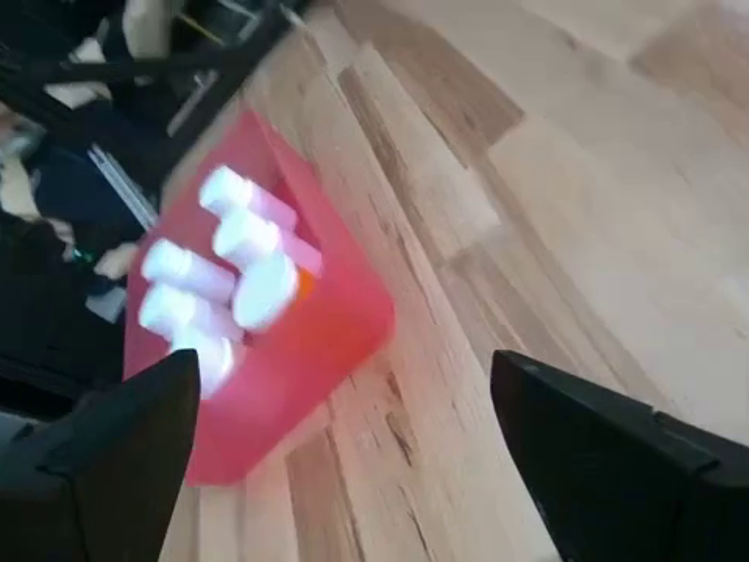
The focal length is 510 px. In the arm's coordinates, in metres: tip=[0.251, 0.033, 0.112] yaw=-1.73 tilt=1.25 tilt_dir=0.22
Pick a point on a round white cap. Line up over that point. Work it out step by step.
Round white cap: at (225, 192)
Spot straight below the gripper: (608, 494)
Offset right in the image ≈ -0.150 m
Offset up in the image ≈ 0.232 m
Image right, in the arm's axes = (cos(yaw), sin(yaw)) = (cos(-1.73), sin(-1.73)) = (-0.159, -0.987)
Image up, in the arm's axes = (-sin(yaw), cos(yaw)) = (0.987, -0.159)
Move = offset right × image right + offset up × image up = -0.150 × (-0.159, -0.987) + 0.232 × (0.987, -0.159) = (0.253, 0.111) m
Goal = tip + move = (0.251, 0.033) + (0.253, 0.111) = (0.504, 0.144) m
Length of the move = √(0.253² + 0.111²) = 0.276 m
Already lined up (within 0.02 m)? 0.276 ≥ 0.02, so no
